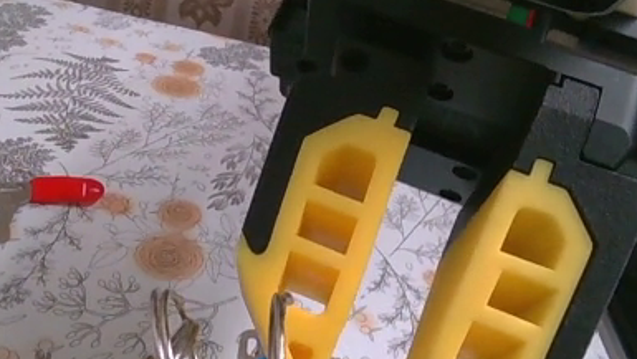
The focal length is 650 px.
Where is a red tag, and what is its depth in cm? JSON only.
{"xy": [47, 189], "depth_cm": 38.3}
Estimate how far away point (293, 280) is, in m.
0.134
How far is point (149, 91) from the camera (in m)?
0.525
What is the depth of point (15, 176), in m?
0.398
